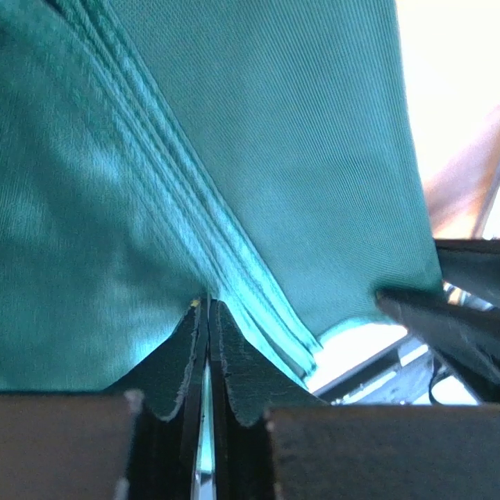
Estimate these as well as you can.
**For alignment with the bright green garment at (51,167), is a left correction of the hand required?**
Yes

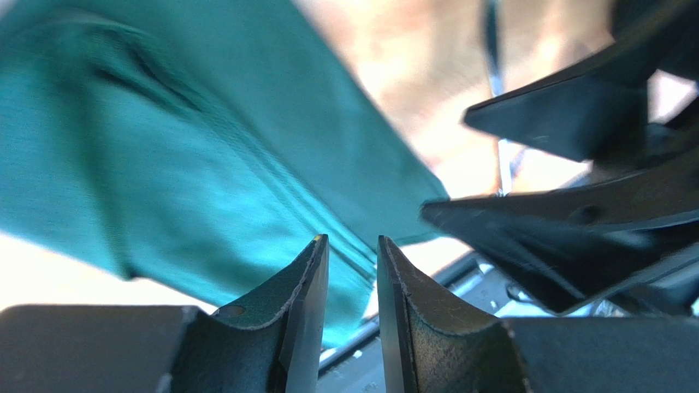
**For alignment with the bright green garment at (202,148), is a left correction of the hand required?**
Yes

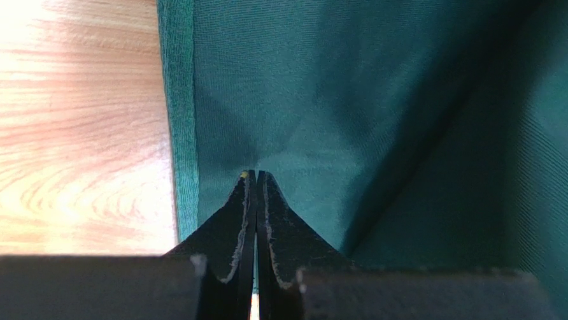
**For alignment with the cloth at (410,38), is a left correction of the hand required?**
No

